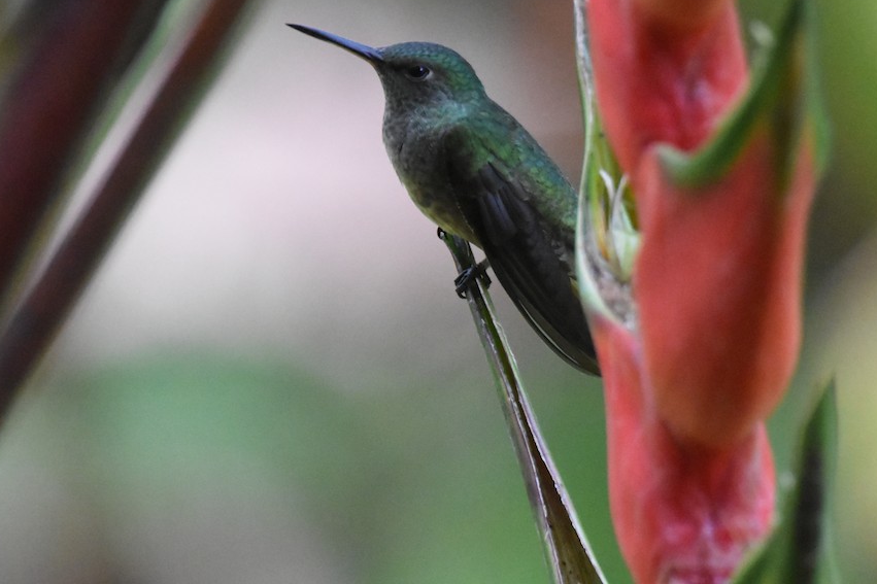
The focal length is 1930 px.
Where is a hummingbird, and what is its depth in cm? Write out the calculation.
Position in the image: (480, 181)
Opposite edges: (295, 24), (597, 372)
Size in the image = √((597 - 295)² + (372 - 24)²) = 461 px
True size ≈ 9.0 cm
Depth = focal length × true size / size in the image = 1930 × 9.0 / 461 = 37.7 cm
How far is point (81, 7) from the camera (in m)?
0.18
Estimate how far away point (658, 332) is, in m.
0.19
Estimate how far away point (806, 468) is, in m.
0.18
